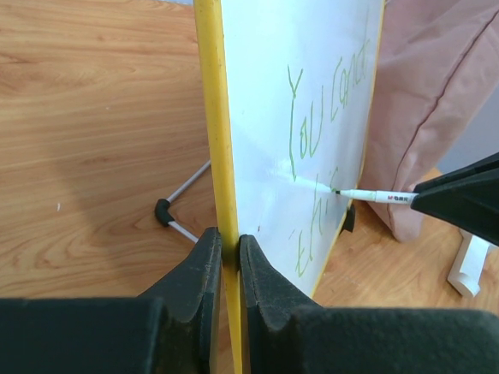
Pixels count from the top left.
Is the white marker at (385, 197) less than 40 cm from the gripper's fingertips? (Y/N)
Y
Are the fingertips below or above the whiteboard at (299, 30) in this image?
below
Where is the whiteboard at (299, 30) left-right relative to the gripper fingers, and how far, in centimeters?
right: 2.8 cm
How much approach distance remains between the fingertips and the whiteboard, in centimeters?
7.5 cm
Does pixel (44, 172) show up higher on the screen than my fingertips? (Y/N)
Y
